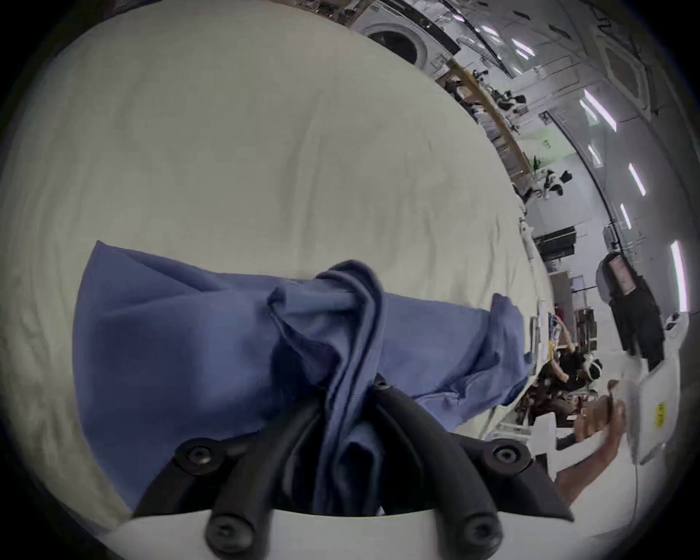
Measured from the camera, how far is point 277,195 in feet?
0.38

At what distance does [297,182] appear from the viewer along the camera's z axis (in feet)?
0.41

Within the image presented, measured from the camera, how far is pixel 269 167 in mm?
115

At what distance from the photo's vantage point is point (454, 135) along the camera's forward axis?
1.193 feet

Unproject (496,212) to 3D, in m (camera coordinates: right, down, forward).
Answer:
(0.329, -0.154, 0.376)

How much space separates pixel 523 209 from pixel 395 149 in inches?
170.22

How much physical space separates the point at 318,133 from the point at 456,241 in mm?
190

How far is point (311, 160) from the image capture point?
133 millimetres

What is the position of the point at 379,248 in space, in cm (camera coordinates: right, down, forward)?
(2.2, -2.4, 15.3)

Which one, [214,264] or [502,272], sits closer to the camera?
[214,264]

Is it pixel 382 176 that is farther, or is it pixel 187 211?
pixel 382 176

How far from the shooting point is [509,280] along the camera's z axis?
0.33 meters

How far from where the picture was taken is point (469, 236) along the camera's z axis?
25.2 centimetres

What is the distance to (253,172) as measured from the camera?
10.9 cm

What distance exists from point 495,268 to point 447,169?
0.587 ft

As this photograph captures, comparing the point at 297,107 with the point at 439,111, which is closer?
the point at 297,107

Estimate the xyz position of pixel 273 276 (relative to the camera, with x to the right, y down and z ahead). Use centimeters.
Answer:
(-3.9, -0.2, 10.1)

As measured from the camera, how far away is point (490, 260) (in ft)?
0.94

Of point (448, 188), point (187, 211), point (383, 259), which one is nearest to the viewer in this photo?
point (187, 211)

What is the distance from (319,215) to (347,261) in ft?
0.12

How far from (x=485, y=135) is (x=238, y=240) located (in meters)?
1.34

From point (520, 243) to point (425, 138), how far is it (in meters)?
0.48

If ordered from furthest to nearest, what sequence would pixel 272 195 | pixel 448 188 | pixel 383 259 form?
pixel 448 188
pixel 383 259
pixel 272 195
